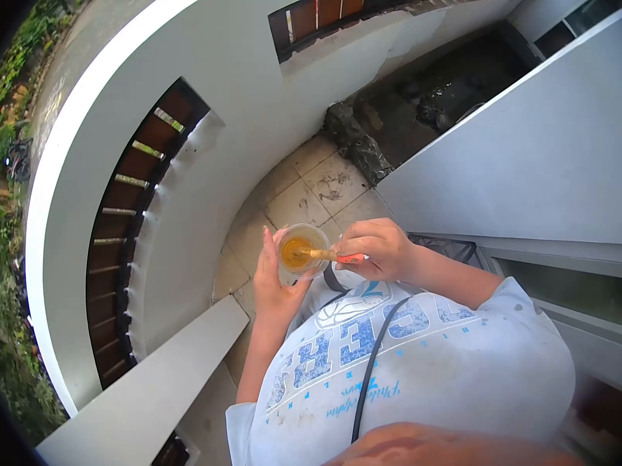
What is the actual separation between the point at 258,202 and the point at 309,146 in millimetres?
516

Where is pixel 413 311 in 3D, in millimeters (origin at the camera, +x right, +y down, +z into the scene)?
(120, 94, 253)

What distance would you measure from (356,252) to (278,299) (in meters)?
0.15

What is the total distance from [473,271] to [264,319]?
35.3 centimetres

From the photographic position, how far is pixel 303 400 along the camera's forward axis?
0.21 meters

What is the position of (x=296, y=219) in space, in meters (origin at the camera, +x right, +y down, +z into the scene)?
(-0.093, -0.083, 1.518)

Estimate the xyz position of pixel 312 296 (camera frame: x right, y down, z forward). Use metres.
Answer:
(0.002, 0.124, 0.457)

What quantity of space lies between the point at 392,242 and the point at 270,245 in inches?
6.65

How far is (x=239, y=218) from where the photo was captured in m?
1.59

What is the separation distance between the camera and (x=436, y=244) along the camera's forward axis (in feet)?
3.68

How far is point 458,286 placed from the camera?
0.33m

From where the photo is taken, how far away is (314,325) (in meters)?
0.35

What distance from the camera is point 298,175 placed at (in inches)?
61.02

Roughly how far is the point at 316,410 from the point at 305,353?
0.10m

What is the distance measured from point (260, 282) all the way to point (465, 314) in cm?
28.2

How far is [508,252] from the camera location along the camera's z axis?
2.264ft

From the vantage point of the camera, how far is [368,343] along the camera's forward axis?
23.6cm

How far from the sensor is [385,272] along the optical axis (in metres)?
0.31
